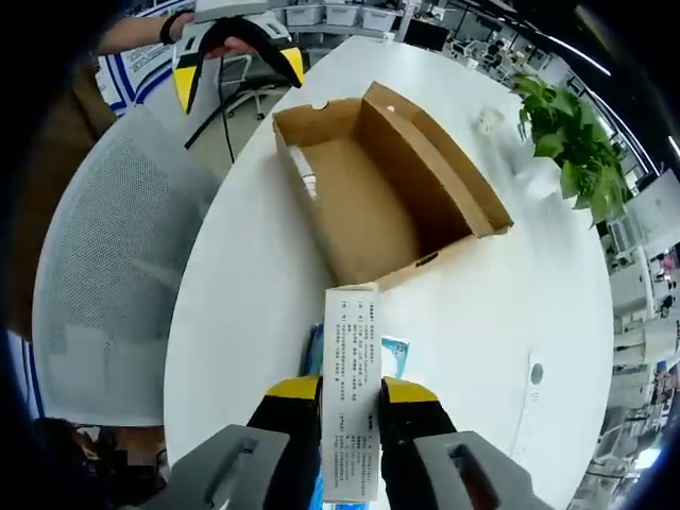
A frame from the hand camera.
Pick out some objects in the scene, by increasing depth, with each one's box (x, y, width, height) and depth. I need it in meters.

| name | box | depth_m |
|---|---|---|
| blue package | [303, 323, 106, 187] | 0.210 |
| brown cardboard box | [273, 83, 239, 206] | 0.329 |

